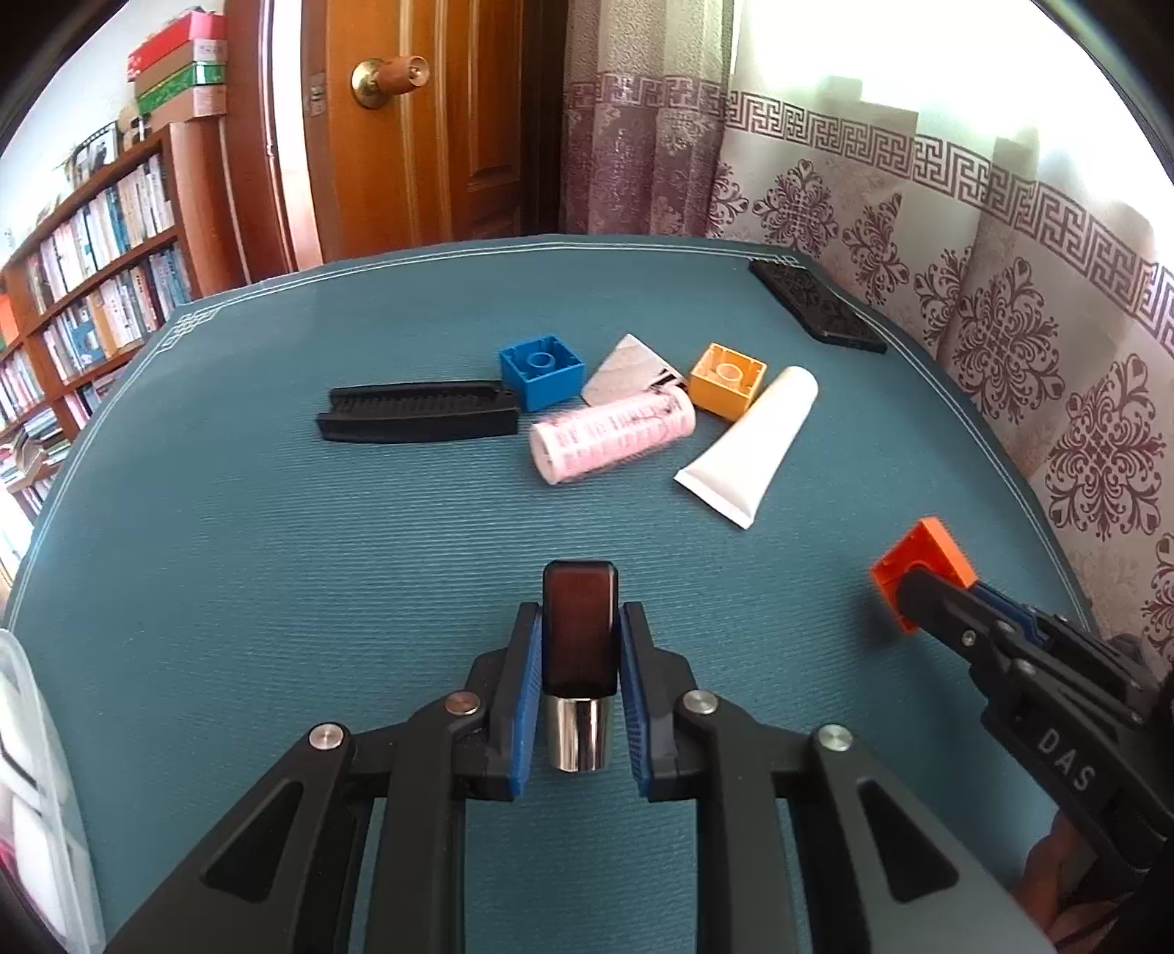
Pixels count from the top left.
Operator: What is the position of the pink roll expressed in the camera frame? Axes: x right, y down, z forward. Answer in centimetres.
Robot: (0.1, -2.4, 17.7)
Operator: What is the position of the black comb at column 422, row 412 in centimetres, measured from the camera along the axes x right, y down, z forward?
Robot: (-7.2, -4.1, 19.7)
